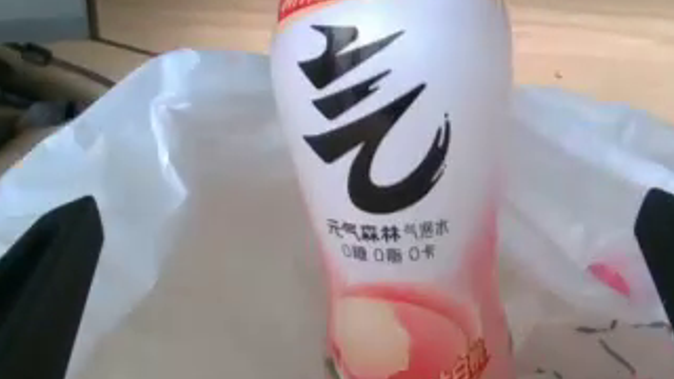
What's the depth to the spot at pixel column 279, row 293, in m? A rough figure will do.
0.27 m

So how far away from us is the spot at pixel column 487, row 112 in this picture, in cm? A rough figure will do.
17 cm

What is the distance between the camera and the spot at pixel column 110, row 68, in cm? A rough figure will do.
62 cm

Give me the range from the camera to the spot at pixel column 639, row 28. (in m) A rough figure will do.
0.45 m

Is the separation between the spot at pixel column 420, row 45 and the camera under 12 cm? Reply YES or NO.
NO

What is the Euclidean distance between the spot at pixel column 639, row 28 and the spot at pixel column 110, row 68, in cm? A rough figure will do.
44 cm

